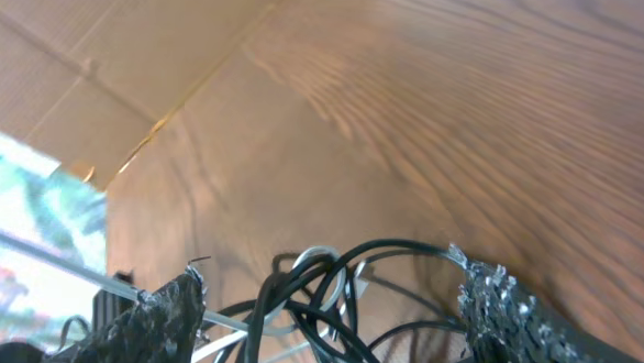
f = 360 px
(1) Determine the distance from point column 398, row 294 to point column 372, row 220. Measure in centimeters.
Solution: 7.7 cm
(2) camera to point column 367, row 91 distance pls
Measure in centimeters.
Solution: 45.1 cm
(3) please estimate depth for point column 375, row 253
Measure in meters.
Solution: 0.327 m
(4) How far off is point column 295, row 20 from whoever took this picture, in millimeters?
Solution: 689 mm
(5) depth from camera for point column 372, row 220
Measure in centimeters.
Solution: 34.7 cm
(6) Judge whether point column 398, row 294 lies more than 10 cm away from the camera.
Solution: Yes
